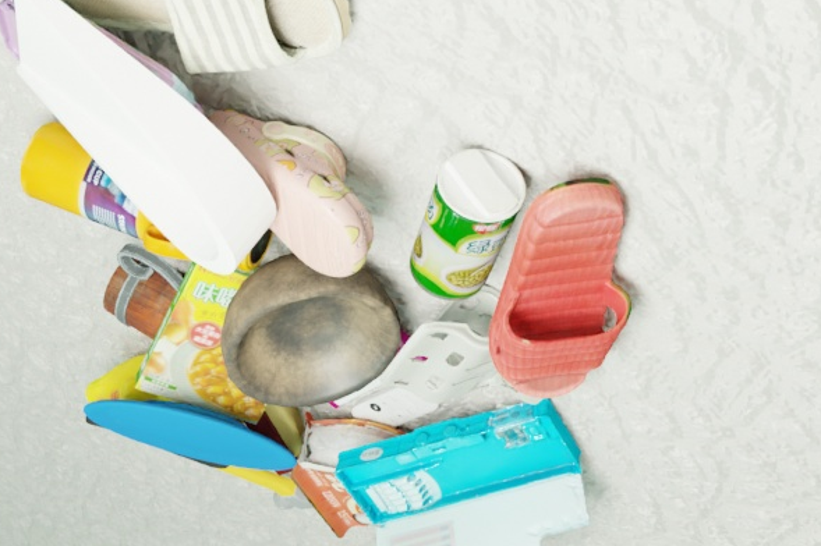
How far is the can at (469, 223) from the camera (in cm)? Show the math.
Edges: (498, 153), (429, 292)
Real span across the view ≈ 12.2 cm
Span in the image = √((498 − 429)² + (292 − 153)²) = 155 px
Focal length ≈ 1280 px
Distance = focal length × real span ÷ span in the image = 1280 × 12.2 ÷ 155 = 100.7 cm
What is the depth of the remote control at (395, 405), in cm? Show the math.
Edges: (350, 411), (439, 402)
Real span across the view ≈ 9.2 cm
Span in the image = √((439 − 350)² + (411 − 402)²) = 89 px
Distance = focal length × real span ÷ span in the image = 1280 × 9.2 ÷ 89 = 132.3 cm
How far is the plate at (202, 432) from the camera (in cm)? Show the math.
Edges: (86, 403), (292, 468)
Real span across the view ≈ 22.2 cm
Span in the image = √((292 − 86)² + (468 − 403)²) = 216 px
Distance = focal length × real span ÷ span in the image = 1280 × 22.2 ÷ 216 = 131.6 cm
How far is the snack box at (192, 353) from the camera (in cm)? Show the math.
Edges: (199, 266), (199, 406)
Real span across the view ≈ 13.7 cm
Span in the image = 406 − 266 = 140 px
Distance = focal length × real span ÷ span in the image = 1280 × 13.7 ÷ 140 = 125.3 cm
